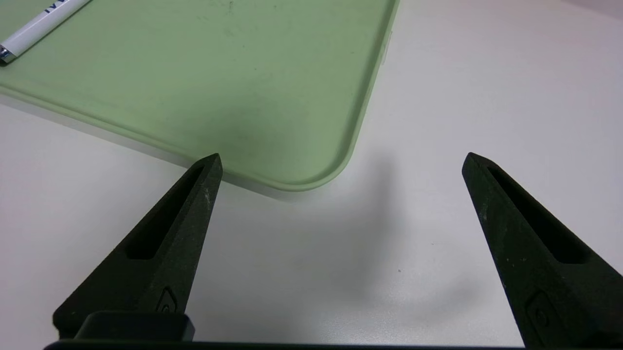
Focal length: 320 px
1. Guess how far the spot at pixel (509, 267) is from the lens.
8.8 cm
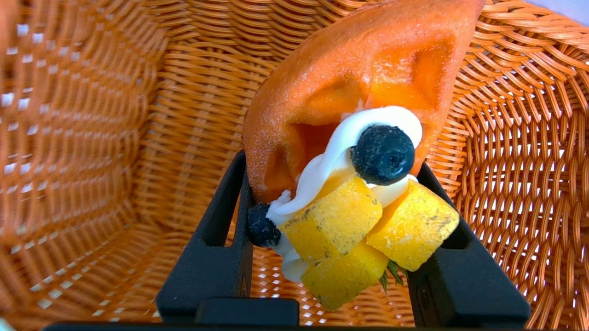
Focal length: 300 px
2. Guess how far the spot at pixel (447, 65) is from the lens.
7.3 cm
